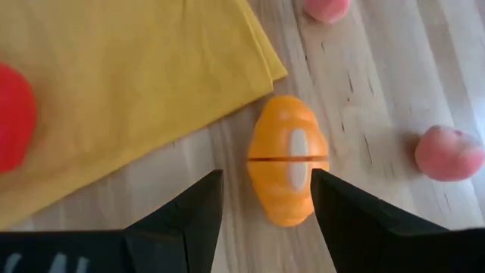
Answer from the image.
the orange toy produce at pixel x=289, y=149 approach depth from the fingertips ... 16 millimeters.
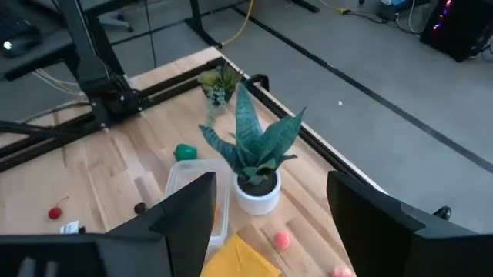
the white pot at pixel x=257, y=205 approach depth from the fingertips ... 318 millimeters.
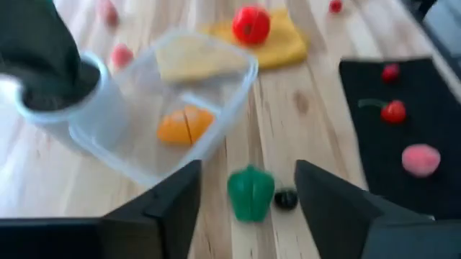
the green toy pepper at pixel x=250, y=183 approach depth from the fingertips ... 105 millimeters.
